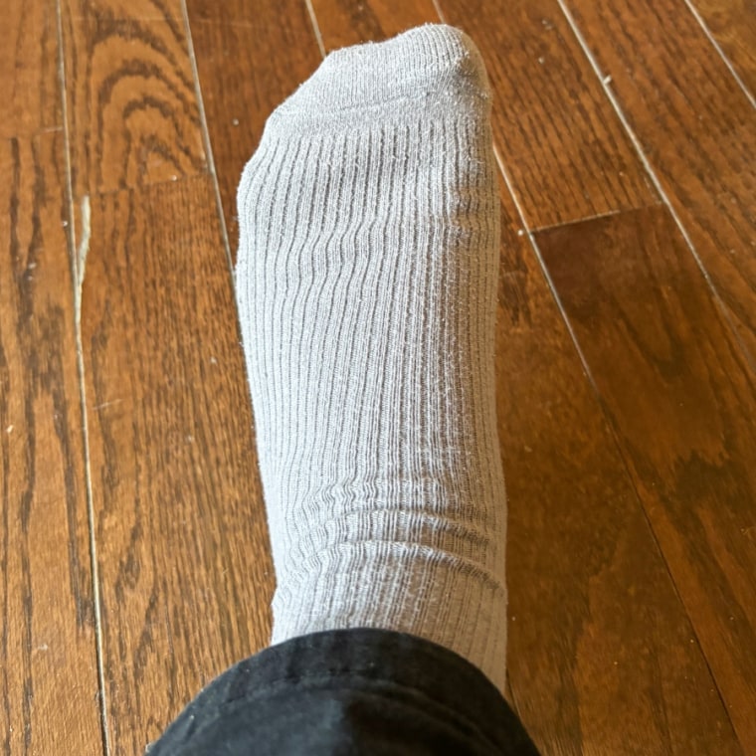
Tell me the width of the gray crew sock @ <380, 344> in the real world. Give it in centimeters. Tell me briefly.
Close to 9.6 centimeters.
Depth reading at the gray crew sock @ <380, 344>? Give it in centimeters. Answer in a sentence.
It's about 47.4 centimeters away.
